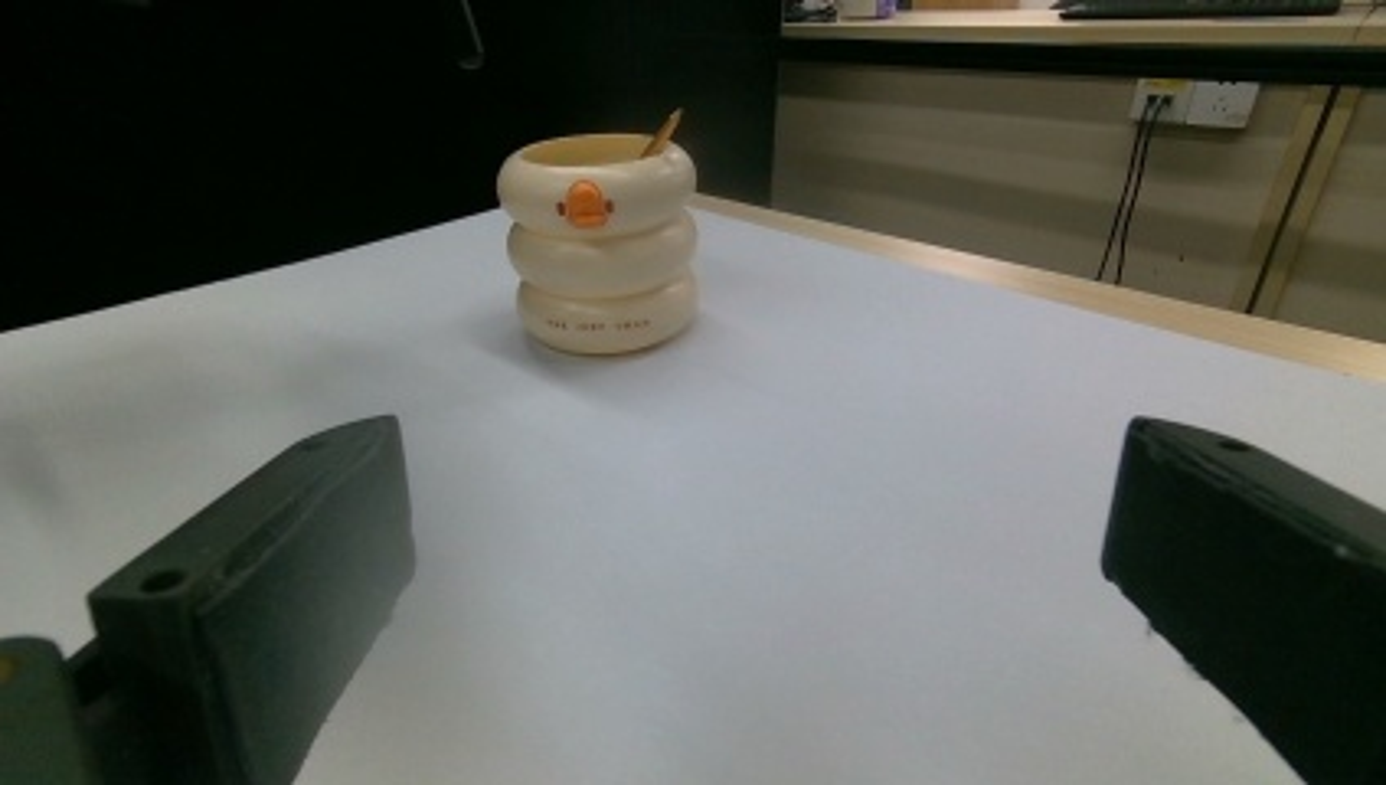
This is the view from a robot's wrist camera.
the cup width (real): 96 mm
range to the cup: 344 mm
